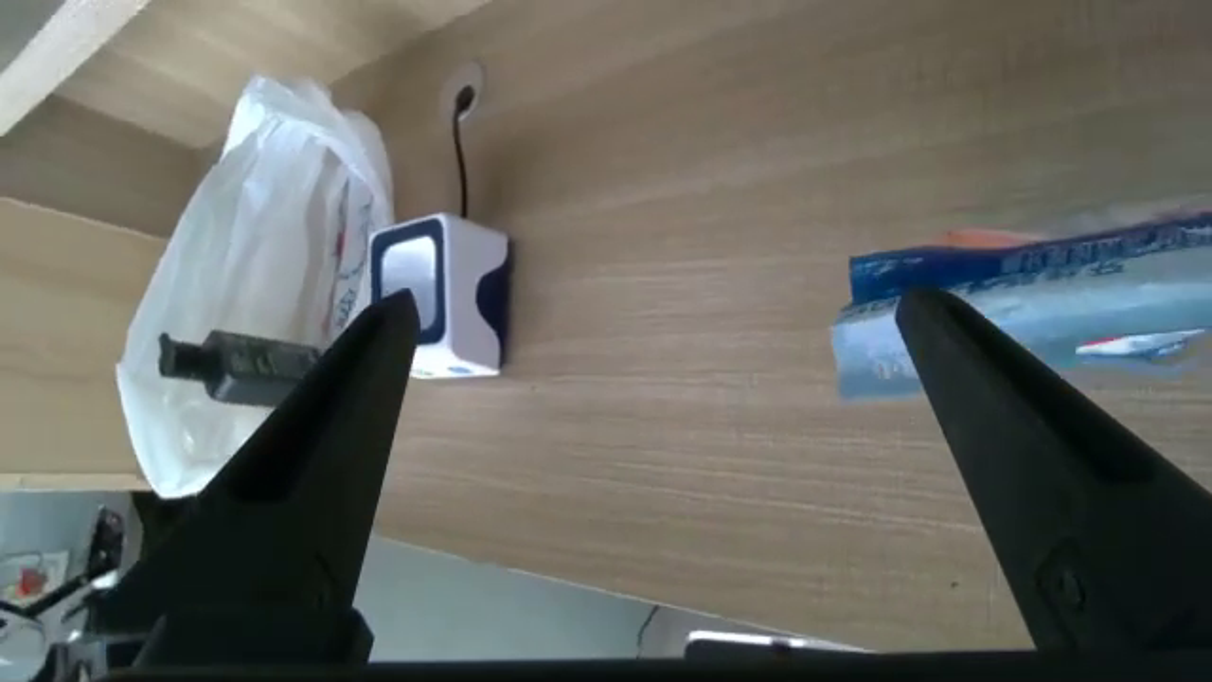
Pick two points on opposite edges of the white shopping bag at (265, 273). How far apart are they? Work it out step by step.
Physical span ~ 35.8 cm
Opposite edges: (157, 491), (348, 109)
Span in the image = sqrt((348 - 157)**2 + (491 - 109)**2) = 427 px
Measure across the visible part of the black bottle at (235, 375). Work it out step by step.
Physical span ~ 6.3 cm
Opposite edges: (231, 402), (242, 334)
Span in the image = sqrt((242 - 231)**2 + (402 - 334)**2) = 69 px
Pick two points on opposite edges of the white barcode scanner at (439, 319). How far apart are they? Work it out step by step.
Physical span ~ 12.4 cm
Opposite edges: (439, 215), (439, 377)
Span in the image = 377 - 215 = 162 px
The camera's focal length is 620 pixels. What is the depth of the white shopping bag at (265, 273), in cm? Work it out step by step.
Depth = focal length * physical span / span in the image = 620 * 35.8 / 427 = 52.0 cm
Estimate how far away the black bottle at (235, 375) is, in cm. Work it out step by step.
Depth = focal length * physical span / span in the image = 620 * 6.3 / 69 = 56.6 cm
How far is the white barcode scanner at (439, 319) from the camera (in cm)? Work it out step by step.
Depth = focal length * physical span / span in the image = 620 * 12.4 / 162 = 47.5 cm
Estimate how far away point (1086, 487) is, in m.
0.071
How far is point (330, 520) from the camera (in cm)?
8.3
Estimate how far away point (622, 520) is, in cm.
39.3
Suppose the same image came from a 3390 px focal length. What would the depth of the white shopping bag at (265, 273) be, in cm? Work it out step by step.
Depth = focal length * physical span / span in the image = 3390 * 35.8 / 427 = 284.2 cm
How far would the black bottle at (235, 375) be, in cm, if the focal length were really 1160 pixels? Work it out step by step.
Depth = focal length * physical span / span in the image = 1160 * 6.3 / 69 = 105.9 cm
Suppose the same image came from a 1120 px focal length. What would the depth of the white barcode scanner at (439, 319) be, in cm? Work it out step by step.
Depth = focal length * physical span / span in the image = 1120 * 12.4 / 162 = 85.7 cm
